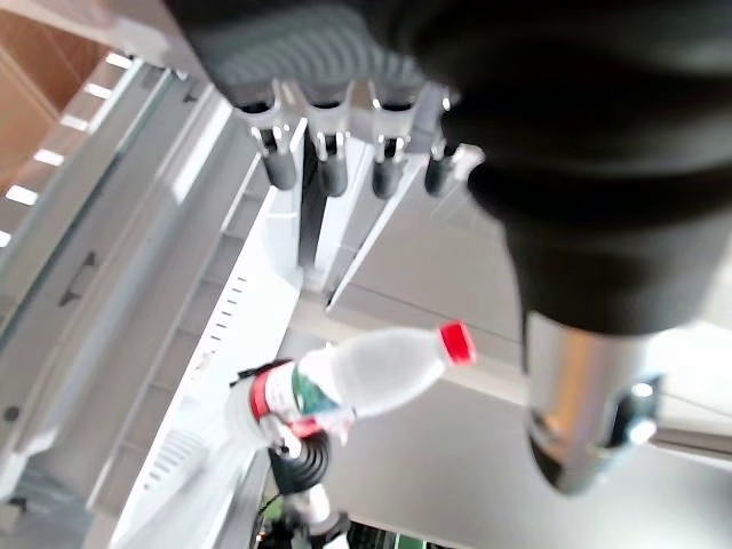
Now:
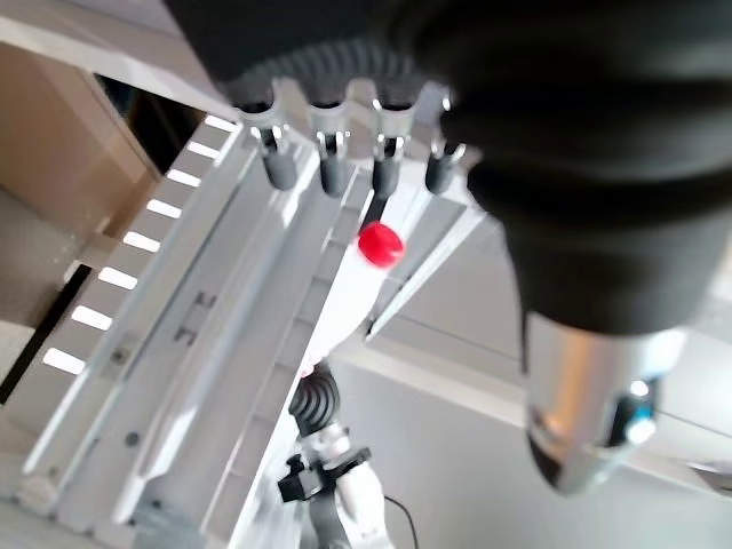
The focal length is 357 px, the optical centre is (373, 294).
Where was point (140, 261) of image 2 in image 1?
[15, 215]
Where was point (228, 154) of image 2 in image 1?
[123, 94]
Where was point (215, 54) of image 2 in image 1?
on the gripper
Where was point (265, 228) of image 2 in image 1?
[166, 178]
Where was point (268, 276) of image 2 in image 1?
[171, 233]
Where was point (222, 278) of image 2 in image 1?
[114, 235]
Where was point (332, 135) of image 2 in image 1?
on the gripper
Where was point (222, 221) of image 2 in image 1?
[115, 170]
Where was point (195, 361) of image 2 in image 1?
[79, 328]
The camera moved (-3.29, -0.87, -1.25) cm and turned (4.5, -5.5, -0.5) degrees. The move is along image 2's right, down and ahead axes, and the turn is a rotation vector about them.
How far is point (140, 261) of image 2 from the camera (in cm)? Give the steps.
Match in image 1: (15, 215)
Lens distortion: small
With the camera's turn undone = (15, 215) rotated by (-4.5, 5.5, 0.5) degrees = (82, 247)
Parallax in x = 82 - 140 = -58 px
Pixels from centre = 82 - 373 = -291 px
Depth = (focal length * move right - pixels from centre * move ahead) / parallax = (357 * (-3.29) - (-291) * (-1.25)) / (-58) = (-1174.53 - 363.75) / (-58) = -1538.28 / (-58) = 26.5 cm
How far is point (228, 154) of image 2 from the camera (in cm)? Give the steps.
Match in image 1: (123, 94)
Lens distortion: small
With the camera's turn undone = (123, 94) rotated by (-4.5, 5.5, 0.5) degrees = (181, 138)
Parallax in x = 181 - 228 = -47 px
Pixels from centre = 181 - 373 = -192 px
Depth = (focal length * move right - pixels from centre * move ahead) / parallax = (357 * (-3.29) - (-192) * (-1.25)) / (-47) = (-1174.53 - 240) / (-47) = -1414.53 / (-47) = 30.1 cm
